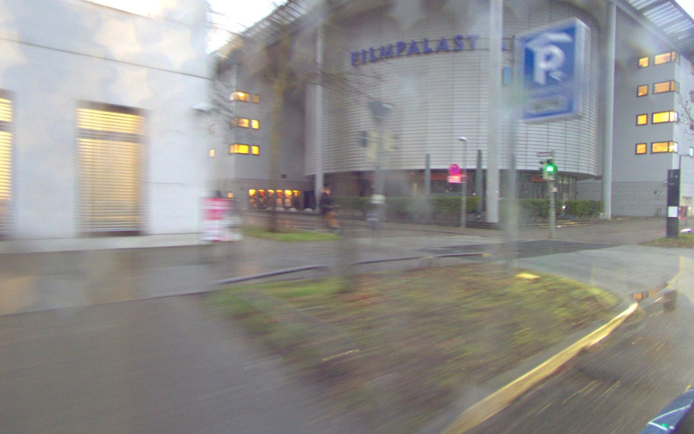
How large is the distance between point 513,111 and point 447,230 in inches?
536

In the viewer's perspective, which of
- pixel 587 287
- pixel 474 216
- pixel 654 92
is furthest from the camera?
pixel 654 92

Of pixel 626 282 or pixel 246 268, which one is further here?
pixel 626 282

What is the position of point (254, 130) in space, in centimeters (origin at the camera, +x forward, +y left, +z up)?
(4944, 1080, 965)

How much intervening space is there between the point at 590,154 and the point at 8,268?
129ft

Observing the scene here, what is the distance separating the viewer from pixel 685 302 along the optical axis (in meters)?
7.30

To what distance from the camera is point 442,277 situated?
724cm

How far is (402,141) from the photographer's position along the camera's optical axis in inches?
1319

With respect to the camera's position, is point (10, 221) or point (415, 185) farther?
point (415, 185)

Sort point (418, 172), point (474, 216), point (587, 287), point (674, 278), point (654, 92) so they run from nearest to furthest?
point (587, 287) < point (674, 278) < point (474, 216) < point (418, 172) < point (654, 92)

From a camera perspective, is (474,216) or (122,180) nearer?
(122,180)

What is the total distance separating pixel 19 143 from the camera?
832 centimetres

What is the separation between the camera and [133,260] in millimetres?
8221

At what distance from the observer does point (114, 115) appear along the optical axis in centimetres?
996

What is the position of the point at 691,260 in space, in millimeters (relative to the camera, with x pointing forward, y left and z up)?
(12376, -9289, -1131)

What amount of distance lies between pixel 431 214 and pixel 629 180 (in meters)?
32.3

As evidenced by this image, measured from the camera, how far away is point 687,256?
13298mm

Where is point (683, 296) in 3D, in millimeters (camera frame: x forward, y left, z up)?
(7739, -5681, -1288)

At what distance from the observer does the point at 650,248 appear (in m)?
15.0

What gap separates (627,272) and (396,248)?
5.15 meters

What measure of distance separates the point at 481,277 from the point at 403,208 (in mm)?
20924

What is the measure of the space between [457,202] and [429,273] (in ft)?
60.7

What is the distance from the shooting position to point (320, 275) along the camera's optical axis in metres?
7.10
